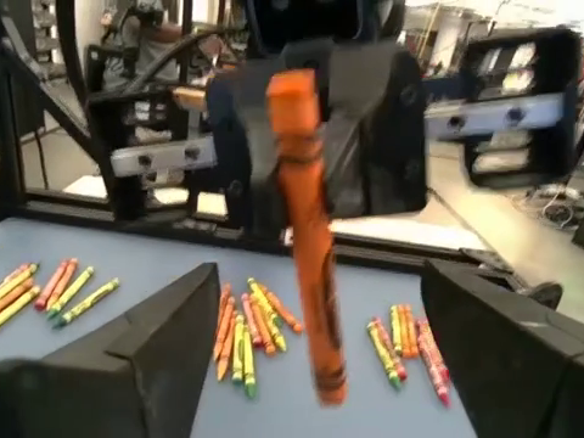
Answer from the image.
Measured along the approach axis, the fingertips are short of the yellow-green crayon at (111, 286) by 0.29 m.
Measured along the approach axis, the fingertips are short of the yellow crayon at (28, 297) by 0.25 m.
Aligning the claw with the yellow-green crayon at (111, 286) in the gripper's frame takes 0.20 m left and 0.17 m down.
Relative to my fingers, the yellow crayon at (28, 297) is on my left.
